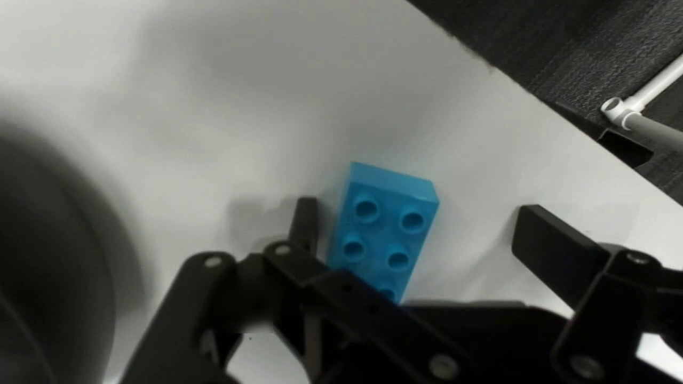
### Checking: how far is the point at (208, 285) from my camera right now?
~98 millimeters

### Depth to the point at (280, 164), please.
~146 millimeters

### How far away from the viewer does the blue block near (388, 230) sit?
~129 millimeters

